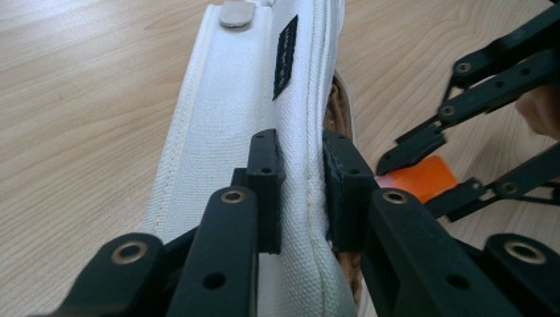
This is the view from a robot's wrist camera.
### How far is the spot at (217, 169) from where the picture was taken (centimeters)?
Roughly 16.7 centimeters

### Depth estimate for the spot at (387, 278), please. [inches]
Roughly 2.7 inches

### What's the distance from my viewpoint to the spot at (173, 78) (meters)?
Roughly 0.207 meters

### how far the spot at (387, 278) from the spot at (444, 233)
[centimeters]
Roughly 1.8 centimeters

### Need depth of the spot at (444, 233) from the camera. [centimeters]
Roughly 6.2 centimeters

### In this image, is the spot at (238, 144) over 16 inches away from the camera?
No

